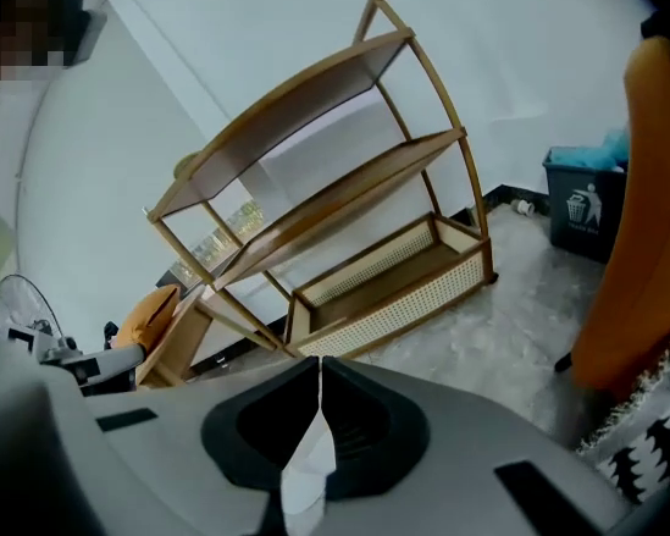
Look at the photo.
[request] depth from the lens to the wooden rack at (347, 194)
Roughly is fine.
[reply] 31 centimeters
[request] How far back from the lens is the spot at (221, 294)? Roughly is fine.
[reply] 41 centimeters
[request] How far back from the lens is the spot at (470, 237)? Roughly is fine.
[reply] 47 centimeters
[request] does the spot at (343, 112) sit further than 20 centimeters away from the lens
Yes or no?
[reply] Yes
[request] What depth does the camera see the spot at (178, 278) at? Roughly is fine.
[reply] 82 centimeters
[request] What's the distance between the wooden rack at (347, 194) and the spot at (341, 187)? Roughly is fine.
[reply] 21 centimeters
